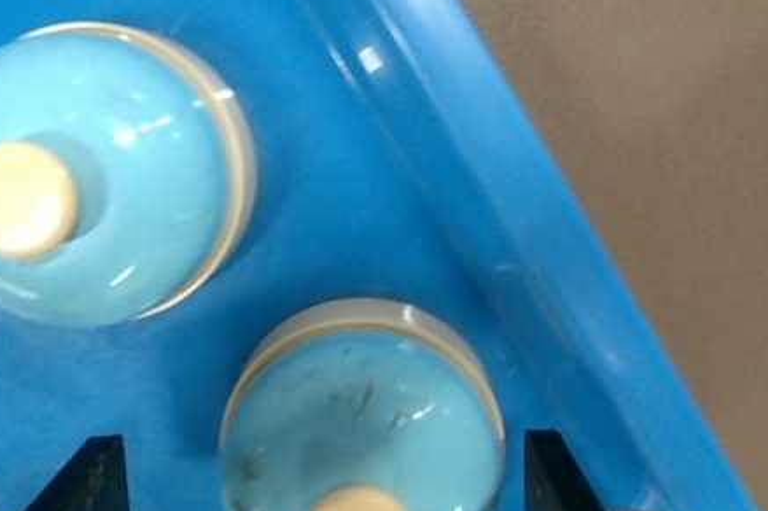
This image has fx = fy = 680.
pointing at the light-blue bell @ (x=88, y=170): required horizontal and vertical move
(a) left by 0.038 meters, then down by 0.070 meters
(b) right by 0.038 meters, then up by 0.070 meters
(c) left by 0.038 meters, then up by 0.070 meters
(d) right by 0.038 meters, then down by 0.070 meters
c
